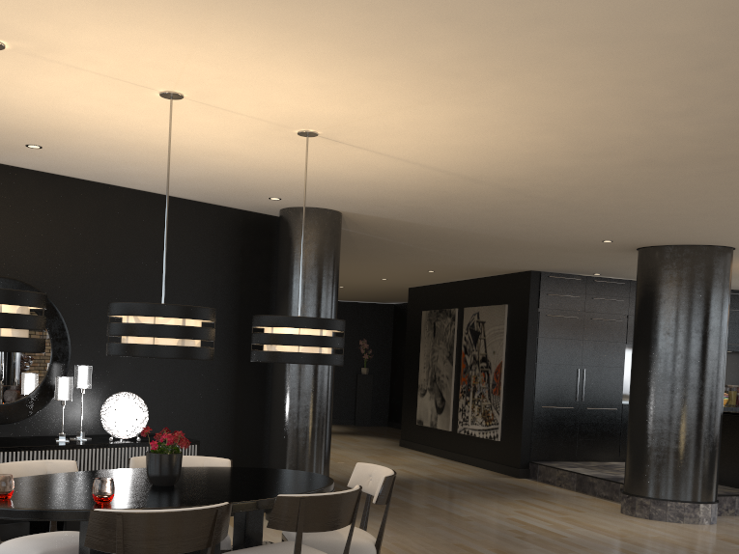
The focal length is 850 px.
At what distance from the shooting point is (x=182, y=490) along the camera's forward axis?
4061 mm

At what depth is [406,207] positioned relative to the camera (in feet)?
23.6

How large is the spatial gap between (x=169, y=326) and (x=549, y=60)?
2.05m

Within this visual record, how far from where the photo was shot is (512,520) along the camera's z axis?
26.0 feet

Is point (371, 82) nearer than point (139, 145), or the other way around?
point (371, 82)

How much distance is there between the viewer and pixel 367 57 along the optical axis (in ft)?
12.3

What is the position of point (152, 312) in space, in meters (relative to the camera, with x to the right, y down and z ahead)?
(-1.03, 0.16, 4.01)

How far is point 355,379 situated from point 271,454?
37.9ft

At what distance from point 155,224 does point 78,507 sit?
3.82m

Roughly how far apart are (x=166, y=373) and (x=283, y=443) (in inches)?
45.8

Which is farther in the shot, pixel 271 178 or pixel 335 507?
pixel 271 178

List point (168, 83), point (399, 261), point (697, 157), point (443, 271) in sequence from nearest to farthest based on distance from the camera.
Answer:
point (168, 83) < point (697, 157) < point (399, 261) < point (443, 271)

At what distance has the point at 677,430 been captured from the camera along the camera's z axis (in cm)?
841

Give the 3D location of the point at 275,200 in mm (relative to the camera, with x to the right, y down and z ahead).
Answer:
(-774, -625, 7142)

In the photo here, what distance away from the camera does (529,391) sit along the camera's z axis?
11213 mm

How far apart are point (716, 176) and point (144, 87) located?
359 cm

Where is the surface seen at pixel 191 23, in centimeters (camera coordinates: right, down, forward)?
(-70, -98, 346)

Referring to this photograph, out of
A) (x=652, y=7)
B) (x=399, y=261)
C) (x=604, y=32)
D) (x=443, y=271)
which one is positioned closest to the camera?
(x=652, y=7)

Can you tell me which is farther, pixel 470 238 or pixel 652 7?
pixel 470 238

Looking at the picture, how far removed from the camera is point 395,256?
34.5ft

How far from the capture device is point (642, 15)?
3249mm

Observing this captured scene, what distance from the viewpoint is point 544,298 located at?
11362 millimetres

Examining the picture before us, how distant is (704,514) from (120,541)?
6.73 metres
